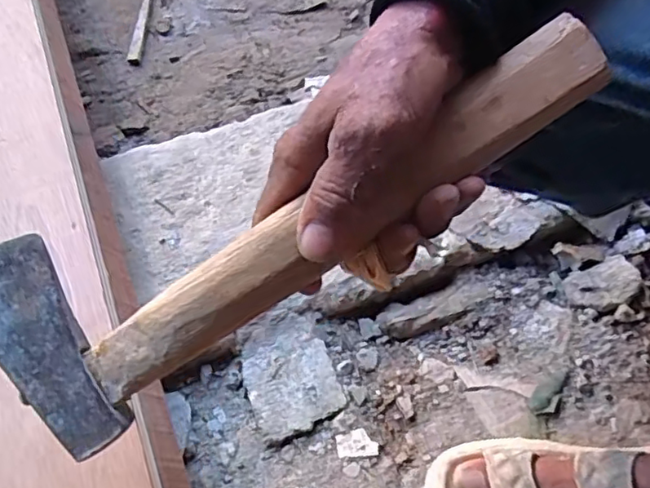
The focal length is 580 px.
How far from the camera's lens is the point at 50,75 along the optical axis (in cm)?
54.4

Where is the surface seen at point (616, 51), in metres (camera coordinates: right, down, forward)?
(0.155, -0.103, 0.330)

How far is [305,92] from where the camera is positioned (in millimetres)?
740

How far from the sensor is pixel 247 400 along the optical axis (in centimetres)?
50.1

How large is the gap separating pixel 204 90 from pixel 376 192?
532 millimetres

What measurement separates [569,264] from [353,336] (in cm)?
21.6

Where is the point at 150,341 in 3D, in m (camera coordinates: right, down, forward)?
(-0.088, 0.049, 0.284)

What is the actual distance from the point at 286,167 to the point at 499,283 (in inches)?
13.31

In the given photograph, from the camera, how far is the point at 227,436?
48.8 centimetres

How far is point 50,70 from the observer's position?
549 millimetres

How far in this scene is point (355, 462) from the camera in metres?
0.471

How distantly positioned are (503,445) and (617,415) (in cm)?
10.8

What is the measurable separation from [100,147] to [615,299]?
1.855ft

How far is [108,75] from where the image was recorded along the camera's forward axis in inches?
30.16

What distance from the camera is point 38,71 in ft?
1.801

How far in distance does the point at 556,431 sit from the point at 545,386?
0.037 meters

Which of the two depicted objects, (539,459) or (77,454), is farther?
(539,459)

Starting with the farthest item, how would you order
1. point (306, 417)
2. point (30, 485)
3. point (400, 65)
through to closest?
1. point (306, 417)
2. point (30, 485)
3. point (400, 65)

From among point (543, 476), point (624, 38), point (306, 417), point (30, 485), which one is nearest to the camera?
point (624, 38)

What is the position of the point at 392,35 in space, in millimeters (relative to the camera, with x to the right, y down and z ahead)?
(30, -96, 272)

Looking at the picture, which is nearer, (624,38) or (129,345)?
(129,345)

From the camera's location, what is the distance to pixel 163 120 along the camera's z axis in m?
0.709
